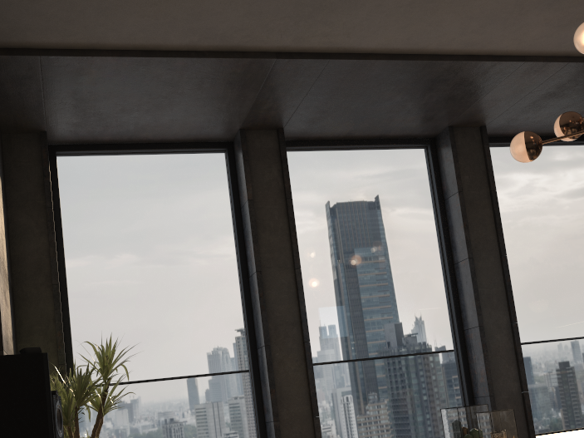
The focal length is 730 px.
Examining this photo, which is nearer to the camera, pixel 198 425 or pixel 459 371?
pixel 198 425

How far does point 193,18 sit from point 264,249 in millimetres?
2036

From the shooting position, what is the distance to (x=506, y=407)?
6205 mm

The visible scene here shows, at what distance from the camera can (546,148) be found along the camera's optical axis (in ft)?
24.2

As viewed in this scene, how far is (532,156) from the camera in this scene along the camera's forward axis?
4653 mm

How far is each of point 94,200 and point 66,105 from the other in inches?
35.9

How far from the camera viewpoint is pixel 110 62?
4.86 m

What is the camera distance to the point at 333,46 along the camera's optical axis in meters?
5.18

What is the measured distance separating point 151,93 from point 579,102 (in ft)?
12.2

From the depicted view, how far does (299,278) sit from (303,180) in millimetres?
996

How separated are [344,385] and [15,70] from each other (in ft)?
11.5

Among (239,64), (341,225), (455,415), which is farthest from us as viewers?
(341,225)

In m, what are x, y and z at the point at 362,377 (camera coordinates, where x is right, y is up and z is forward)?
(0.61, -1.35, 6.20)

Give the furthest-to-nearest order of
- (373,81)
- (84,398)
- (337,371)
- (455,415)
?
(337,371)
(373,81)
(84,398)
(455,415)

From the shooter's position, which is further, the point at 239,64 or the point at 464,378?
the point at 464,378

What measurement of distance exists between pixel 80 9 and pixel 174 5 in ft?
1.75

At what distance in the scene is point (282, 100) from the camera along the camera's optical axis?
227 inches

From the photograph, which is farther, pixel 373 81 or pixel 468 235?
pixel 468 235

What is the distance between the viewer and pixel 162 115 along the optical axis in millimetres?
5729

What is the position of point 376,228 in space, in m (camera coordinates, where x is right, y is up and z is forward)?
(0.75, -0.09, 6.62)

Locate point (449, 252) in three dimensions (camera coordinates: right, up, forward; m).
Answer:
(1.42, -0.31, 6.72)

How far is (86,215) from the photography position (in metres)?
5.92

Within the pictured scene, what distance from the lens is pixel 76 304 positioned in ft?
18.7
